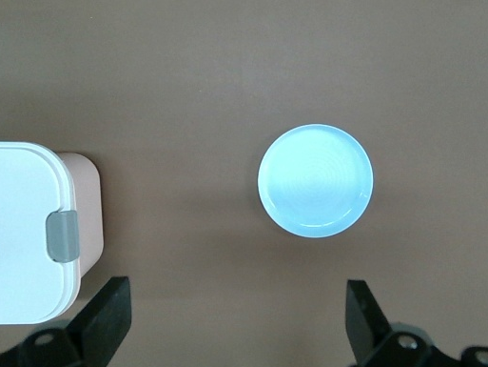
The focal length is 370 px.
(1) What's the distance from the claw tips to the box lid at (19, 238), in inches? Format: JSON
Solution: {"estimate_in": 17.3}
